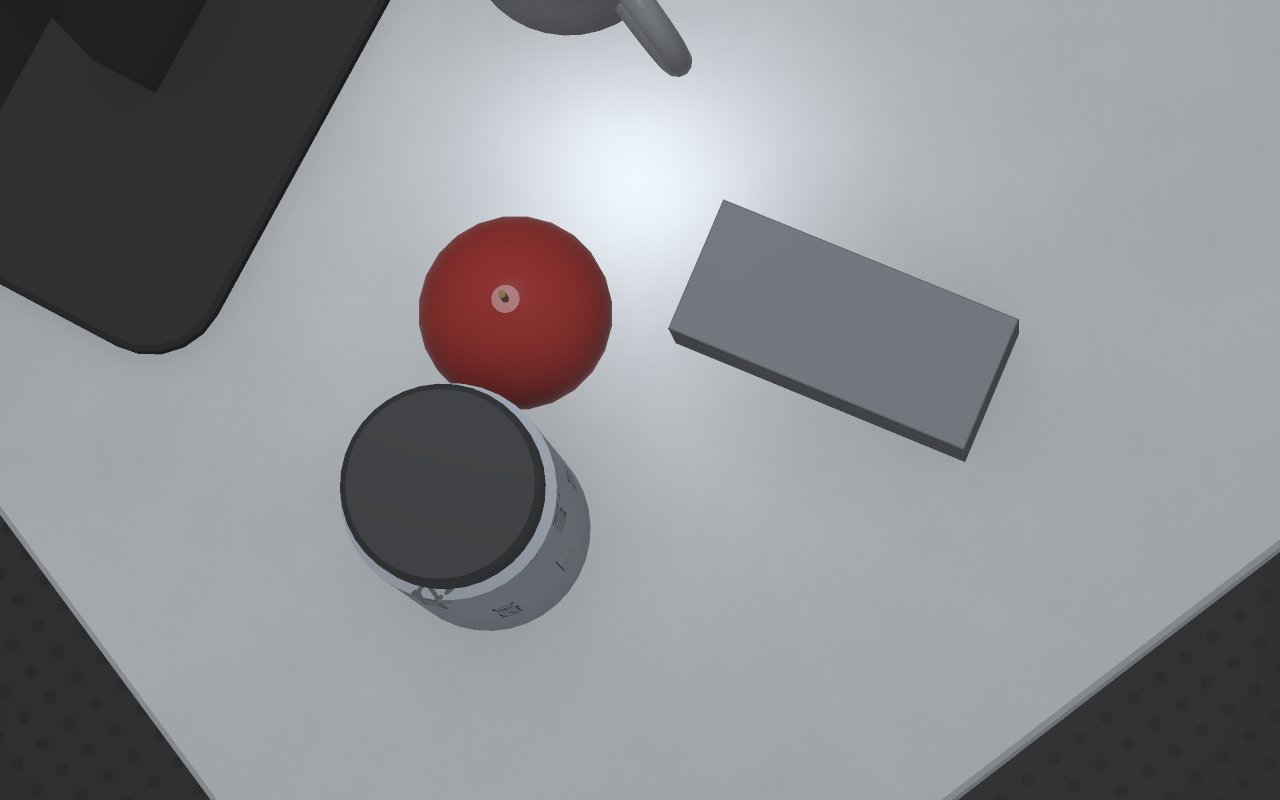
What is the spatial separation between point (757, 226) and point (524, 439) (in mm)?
148

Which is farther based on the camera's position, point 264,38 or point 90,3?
point 264,38

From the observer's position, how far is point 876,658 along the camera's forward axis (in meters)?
1.500

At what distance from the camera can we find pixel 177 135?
1535 millimetres

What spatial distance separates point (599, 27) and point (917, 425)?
0.181 meters

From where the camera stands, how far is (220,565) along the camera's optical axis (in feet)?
4.998

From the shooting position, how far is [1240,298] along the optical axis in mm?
1507

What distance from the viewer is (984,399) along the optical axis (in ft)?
4.842

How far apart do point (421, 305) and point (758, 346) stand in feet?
0.369

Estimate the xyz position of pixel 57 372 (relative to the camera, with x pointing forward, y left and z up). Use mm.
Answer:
(1537, 199, 9)

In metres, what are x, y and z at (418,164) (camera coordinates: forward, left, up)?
(1.537, 0.076, 0.081)

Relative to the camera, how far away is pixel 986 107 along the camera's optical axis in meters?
1.523

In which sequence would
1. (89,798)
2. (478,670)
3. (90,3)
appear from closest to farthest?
(90,3) → (478,670) → (89,798)

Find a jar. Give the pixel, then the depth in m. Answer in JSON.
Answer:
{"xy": [464, 506], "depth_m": 1.380}

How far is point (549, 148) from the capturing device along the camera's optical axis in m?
1.534

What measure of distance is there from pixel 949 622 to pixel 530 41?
24.5 centimetres

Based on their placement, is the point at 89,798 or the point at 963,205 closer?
the point at 963,205

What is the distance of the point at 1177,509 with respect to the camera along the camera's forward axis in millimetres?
1499
